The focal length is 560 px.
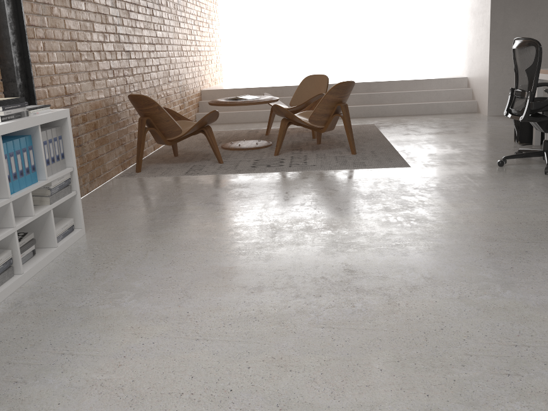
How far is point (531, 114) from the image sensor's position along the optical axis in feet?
15.4

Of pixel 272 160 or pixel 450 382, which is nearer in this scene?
pixel 450 382

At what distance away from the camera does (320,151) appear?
6006 mm

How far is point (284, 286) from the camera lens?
2635 mm

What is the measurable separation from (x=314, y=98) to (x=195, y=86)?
2878 millimetres

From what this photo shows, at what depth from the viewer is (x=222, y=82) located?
38.2 ft

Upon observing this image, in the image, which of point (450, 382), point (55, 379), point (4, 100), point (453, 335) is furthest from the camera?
point (4, 100)

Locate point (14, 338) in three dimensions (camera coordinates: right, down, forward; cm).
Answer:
(-104, 53, 229)

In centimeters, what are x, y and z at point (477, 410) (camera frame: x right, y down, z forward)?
(60, 61, 169)

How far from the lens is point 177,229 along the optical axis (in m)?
3.59

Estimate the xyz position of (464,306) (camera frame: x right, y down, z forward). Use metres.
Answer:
(0.79, 0.42, 2.34)

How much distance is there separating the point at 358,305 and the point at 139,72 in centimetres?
452

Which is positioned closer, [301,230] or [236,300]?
[236,300]

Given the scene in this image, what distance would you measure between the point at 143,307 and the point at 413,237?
1.55 meters

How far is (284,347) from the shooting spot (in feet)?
6.91

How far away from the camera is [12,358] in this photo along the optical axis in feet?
7.04

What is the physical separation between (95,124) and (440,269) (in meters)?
3.32

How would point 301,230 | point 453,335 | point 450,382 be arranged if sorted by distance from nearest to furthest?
point 450,382 → point 453,335 → point 301,230

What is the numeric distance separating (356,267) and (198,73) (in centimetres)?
709

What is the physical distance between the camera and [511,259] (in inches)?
110

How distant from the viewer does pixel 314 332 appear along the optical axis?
2.20 meters

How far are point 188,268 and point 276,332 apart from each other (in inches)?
33.8

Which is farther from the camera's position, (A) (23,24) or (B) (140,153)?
(B) (140,153)
